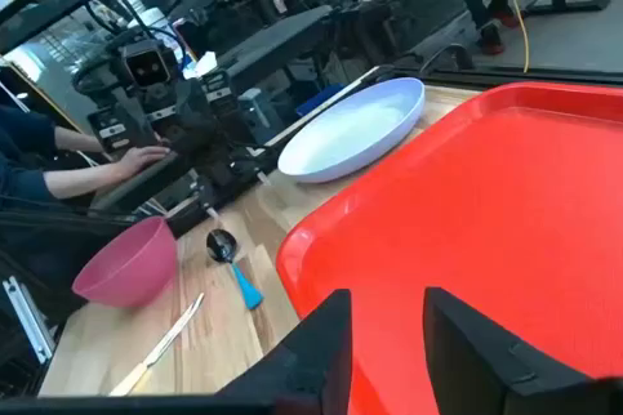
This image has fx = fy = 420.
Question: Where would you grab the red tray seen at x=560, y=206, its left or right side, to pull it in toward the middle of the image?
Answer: left

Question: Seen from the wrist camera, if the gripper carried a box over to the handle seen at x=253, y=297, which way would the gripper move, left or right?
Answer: left

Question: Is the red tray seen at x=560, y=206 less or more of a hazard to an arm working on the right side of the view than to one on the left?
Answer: more

